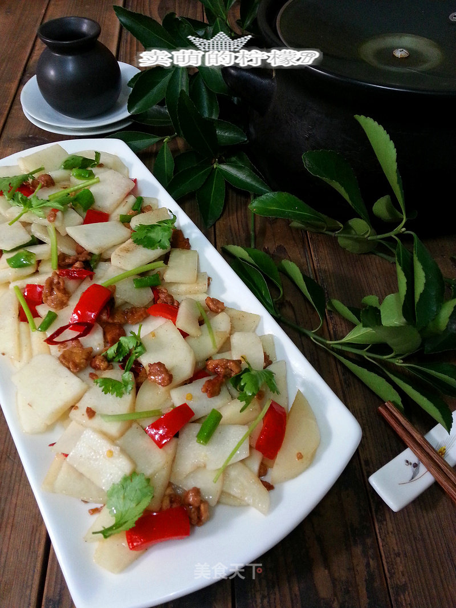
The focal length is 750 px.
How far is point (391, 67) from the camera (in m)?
0.505
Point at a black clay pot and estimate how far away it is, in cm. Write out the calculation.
Pixel: (76, 68)
Opposite edges: (60, 18), (93, 116)
Size in the image = √((93 - 60)² + (116 - 18)²) = 103 px
Physical size ≈ 8.8 cm
Depth = focal length · physical size / size in the image = 750 · 8.8 / 103 = 64.1 cm
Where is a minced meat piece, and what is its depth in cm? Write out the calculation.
Pixel: (55, 292)
Opposite edges: (53, 272), (57, 309)
Size in the image = √((57 - 53)² + (309 - 272)²) = 37 px
Physical size ≈ 2.5 cm
Depth = focal length · physical size / size in the image = 750 · 2.5 / 37 = 50.7 cm
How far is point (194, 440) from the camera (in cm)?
43.8
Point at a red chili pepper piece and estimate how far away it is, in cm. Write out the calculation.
Pixel: (158, 528)
Opposite edges: (126, 540), (188, 517)
Size in the image = √((188 - 126)² + (540 - 517)²) = 66 px
Physical size ≈ 3.5 cm
Depth = focal length · physical size / size in the image = 750 · 3.5 / 66 = 39.8 cm
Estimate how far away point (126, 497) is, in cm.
40.6
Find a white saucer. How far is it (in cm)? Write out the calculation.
Pixel: (74, 123)
Opposite edges: (24, 112), (126, 101)
Size in the image = √((126 - 24)² + (112 - 101)²) = 103 px
Physical size ≈ 9.4 cm
Depth = focal length · physical size / size in the image = 750 · 9.4 / 103 = 68.4 cm
